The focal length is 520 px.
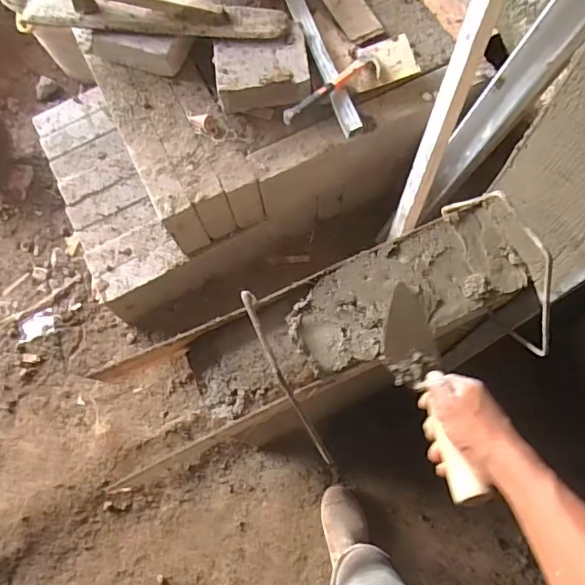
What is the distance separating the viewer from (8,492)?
127.5 centimetres

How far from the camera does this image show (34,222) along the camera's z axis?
1.532m

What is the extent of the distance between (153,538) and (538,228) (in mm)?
1111

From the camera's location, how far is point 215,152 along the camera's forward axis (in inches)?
44.51

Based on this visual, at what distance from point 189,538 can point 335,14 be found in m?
1.294

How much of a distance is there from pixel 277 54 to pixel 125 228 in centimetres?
56.2

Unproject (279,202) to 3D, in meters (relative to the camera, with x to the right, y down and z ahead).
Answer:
(-0.032, -0.223, 1.279)

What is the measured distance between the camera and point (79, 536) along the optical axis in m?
1.241

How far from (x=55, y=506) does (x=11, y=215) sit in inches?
33.41

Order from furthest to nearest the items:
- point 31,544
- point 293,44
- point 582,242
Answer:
point 31,544 → point 293,44 → point 582,242

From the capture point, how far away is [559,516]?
16.71 inches

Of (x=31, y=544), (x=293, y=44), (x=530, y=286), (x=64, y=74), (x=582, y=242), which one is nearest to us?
(x=582, y=242)

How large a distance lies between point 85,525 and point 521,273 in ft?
3.742

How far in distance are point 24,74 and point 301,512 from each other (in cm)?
159.5

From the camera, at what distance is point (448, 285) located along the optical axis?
2.336 feet

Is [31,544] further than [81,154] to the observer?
No

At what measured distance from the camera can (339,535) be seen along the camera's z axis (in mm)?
1193

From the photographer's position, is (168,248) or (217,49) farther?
(168,248)

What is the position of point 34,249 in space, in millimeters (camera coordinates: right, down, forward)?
(-748, -126, 1498)

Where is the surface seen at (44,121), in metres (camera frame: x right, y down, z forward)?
(-0.670, -0.462, 1.394)

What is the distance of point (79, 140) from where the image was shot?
1396 mm

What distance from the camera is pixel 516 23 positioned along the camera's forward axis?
3.681 ft

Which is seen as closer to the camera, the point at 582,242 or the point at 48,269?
the point at 582,242
